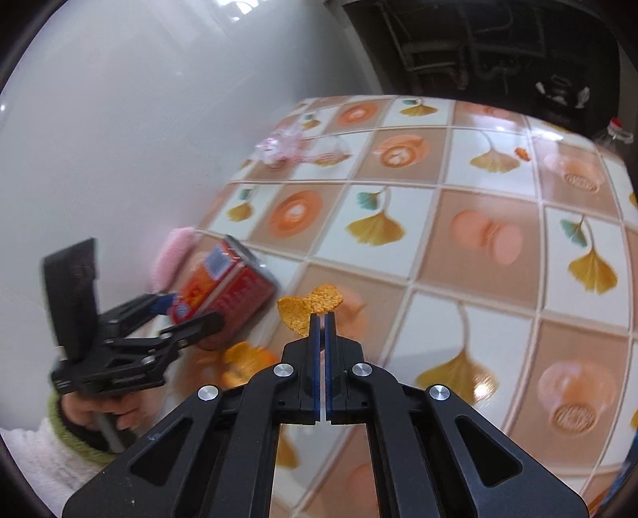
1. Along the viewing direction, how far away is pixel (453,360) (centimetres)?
13.2
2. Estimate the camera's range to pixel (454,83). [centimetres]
86.6
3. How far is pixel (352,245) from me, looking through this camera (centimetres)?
21.1
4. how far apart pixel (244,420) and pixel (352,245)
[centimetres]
17.3
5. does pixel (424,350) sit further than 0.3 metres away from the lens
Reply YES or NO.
NO
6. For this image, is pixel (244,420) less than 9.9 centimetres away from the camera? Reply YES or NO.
YES
